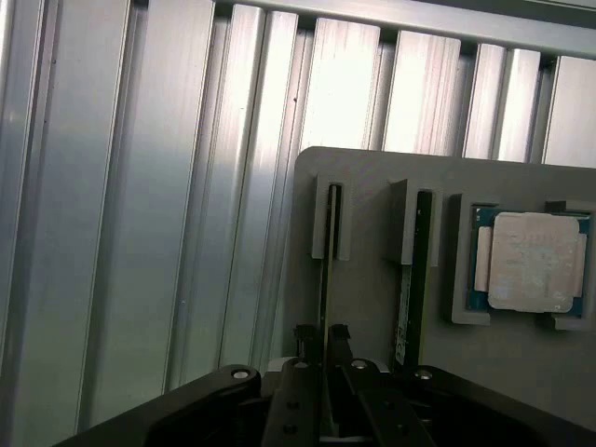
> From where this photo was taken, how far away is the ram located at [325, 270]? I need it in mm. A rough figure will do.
153
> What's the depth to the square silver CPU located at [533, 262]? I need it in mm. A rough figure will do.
158
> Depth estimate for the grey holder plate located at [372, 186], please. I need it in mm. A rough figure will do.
171
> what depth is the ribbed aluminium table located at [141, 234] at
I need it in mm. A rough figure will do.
173
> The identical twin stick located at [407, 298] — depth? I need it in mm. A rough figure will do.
158
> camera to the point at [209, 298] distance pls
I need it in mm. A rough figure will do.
175
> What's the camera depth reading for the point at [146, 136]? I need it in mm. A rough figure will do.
173
